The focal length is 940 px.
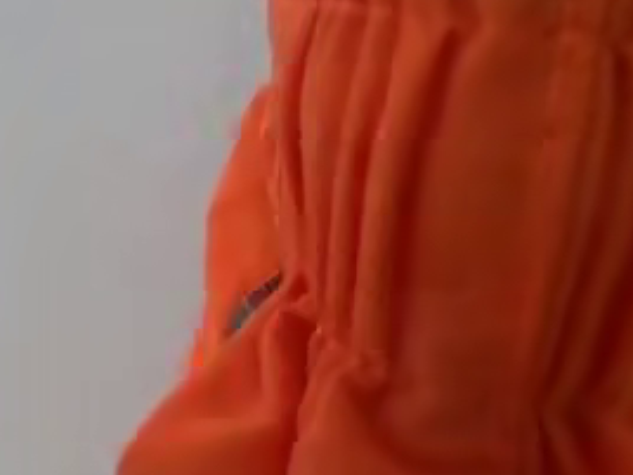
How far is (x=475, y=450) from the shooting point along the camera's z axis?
0.076m

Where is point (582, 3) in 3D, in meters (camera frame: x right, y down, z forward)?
(0.020, -0.018, 0.073)

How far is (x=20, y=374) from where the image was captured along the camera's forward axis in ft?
0.858

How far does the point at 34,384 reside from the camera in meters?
0.260

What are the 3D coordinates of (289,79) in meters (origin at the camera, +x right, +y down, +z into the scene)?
(-0.003, -0.015, 0.087)

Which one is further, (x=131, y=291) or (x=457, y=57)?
(x=131, y=291)

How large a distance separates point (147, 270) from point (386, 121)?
0.659ft

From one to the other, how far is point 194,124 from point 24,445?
11.1 centimetres

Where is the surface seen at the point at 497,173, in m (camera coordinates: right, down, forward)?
(0.014, -0.005, 0.075)

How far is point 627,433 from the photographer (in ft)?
0.257

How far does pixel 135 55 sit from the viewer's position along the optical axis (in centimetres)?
31.0

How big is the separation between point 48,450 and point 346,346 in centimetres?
19.3

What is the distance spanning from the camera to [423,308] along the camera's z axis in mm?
77

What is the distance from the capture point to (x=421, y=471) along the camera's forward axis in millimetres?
75

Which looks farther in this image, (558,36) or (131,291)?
(131,291)

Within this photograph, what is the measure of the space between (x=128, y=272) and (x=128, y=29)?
0.094 meters

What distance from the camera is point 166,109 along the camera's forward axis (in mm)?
297

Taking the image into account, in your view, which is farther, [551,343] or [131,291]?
[131,291]

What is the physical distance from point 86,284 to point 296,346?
19.8 centimetres

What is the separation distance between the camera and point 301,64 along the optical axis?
86 mm
